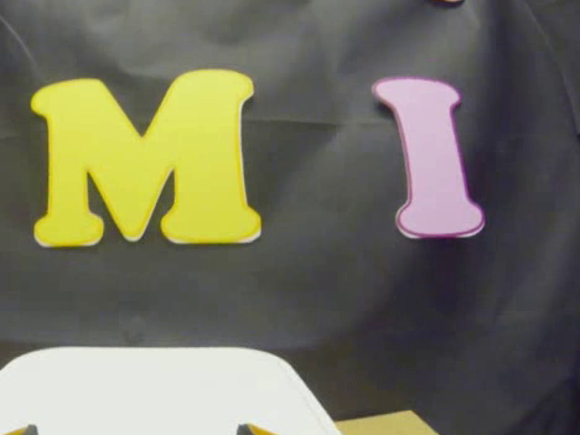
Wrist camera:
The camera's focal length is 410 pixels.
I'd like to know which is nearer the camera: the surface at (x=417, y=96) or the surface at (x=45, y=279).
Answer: the surface at (x=45, y=279)
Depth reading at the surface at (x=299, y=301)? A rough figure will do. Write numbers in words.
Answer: twenty-three inches
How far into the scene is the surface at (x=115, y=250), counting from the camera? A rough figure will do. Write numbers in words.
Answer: twenty-one inches
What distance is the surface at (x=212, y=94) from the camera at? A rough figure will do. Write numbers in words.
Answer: twenty-three inches
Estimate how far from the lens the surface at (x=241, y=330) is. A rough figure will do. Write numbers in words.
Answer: twenty-two inches
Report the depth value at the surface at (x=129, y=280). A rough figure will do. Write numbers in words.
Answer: twenty-one inches
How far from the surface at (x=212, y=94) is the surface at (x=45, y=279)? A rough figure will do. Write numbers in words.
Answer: seventeen inches
